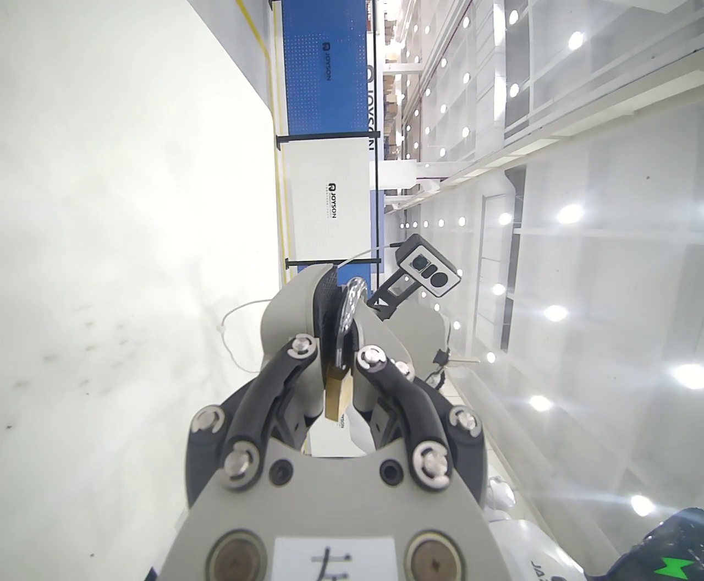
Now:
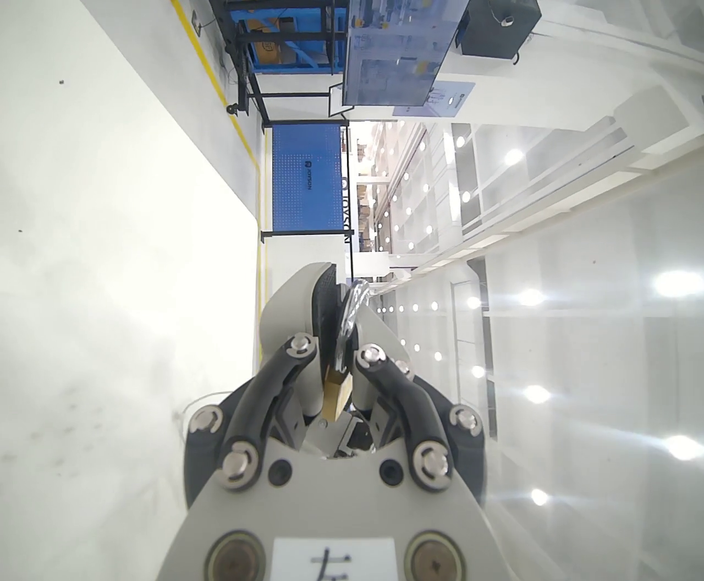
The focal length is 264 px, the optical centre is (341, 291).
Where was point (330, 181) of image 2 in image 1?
[352, 71]
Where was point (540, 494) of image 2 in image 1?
[542, 401]
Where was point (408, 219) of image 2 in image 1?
[442, 118]
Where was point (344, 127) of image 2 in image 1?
[369, 0]
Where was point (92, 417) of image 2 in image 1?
[122, 334]
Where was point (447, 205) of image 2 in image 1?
[491, 100]
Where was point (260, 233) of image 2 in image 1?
[276, 138]
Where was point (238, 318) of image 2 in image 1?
[261, 230]
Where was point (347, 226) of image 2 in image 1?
[372, 128]
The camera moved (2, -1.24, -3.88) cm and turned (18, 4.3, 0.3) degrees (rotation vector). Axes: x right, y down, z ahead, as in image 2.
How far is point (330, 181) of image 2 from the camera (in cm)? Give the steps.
Same point in image 1: (352, 71)
Lens distortion: too large to triangulate
Depth by eye: about 343.8 cm
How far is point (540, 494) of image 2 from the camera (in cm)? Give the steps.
Same point in image 1: (542, 401)
Lens distortion: too large to triangulate
Depth by eye: about 443.8 cm
